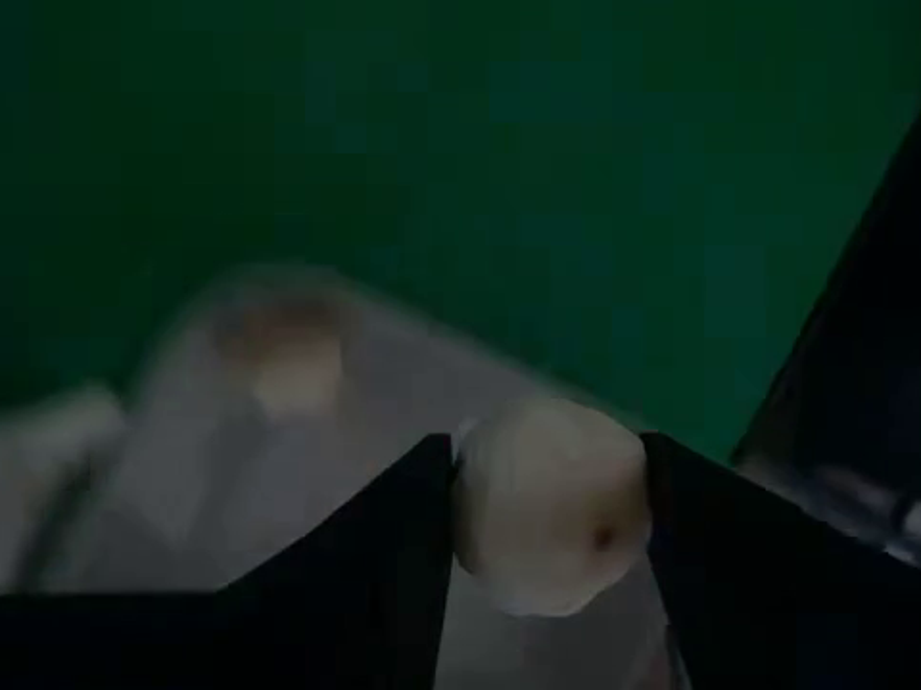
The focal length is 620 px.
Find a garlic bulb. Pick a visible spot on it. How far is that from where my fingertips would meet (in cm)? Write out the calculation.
Where the fingertips would meet: pixel (551, 458), depth ≈ 11.0 cm
Garlic bulb: pixel (545, 503), depth ≈ 9.4 cm
Ahead = object depth - fingertip depth = 9.4 - 11.0 = -1.6 cm
Right of the fingertips ≈ -0.2 cm
Down from the fingertips ≈ 0.4 cm
Distance = √(ahead² + right² + down²) = √((-1.6)² + (-0.2)² + 0.4²) = 1.7 cm
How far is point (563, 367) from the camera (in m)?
0.27
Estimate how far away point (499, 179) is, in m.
0.23
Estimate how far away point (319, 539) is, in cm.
6.6
